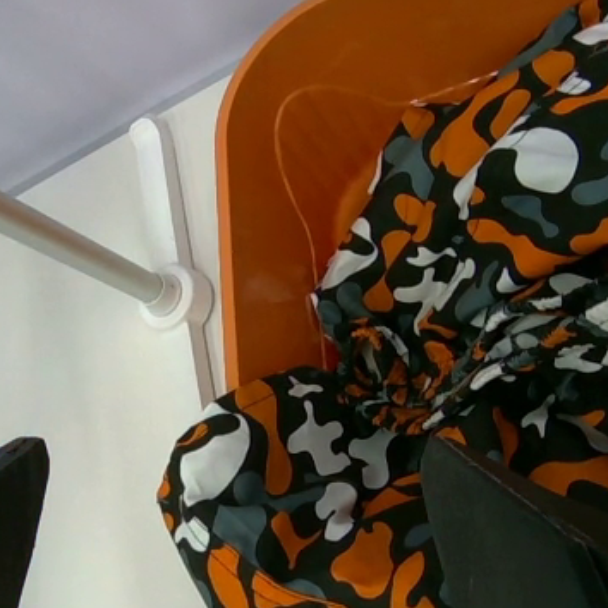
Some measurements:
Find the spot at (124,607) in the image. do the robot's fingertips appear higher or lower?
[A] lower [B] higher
B
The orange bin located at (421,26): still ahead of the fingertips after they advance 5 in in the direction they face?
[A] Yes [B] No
A
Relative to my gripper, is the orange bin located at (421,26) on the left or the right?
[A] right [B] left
A
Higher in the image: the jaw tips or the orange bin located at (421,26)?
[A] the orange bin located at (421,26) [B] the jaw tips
A
